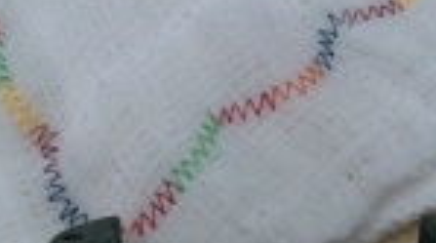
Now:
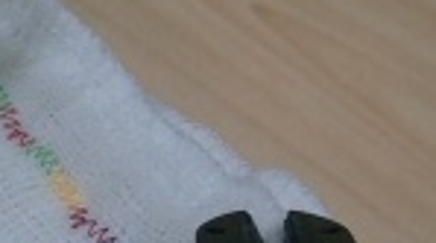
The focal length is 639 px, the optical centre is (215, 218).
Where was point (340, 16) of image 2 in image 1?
out of view
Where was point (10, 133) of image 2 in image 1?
out of view
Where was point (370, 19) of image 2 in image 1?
out of view
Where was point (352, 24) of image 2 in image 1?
out of view
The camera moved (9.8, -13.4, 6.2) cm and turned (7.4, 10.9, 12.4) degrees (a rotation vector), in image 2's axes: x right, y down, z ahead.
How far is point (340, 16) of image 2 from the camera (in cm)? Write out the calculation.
Match in image 1: out of view, so can't triangulate
Depth by eye ≈ 19.4 cm
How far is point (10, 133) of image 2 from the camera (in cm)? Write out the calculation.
Match in image 1: out of view, so can't triangulate
Depth by eye ≈ 14.6 cm
